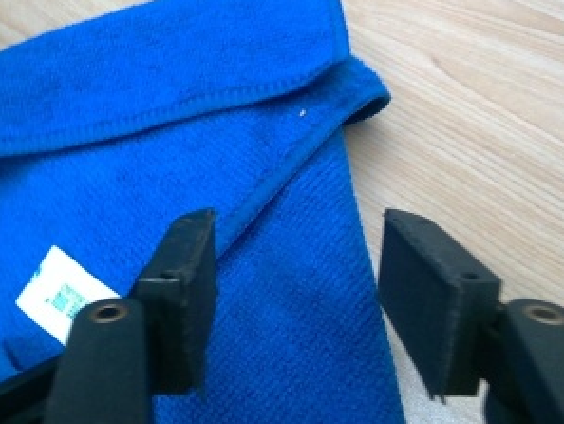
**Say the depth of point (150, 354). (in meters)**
Around 0.064 meters

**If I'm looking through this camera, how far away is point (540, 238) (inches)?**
Around 5.4 inches

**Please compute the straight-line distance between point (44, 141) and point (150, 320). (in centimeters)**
Around 10.5 centimeters

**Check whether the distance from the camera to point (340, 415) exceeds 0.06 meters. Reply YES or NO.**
YES

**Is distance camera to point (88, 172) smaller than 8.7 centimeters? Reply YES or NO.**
NO

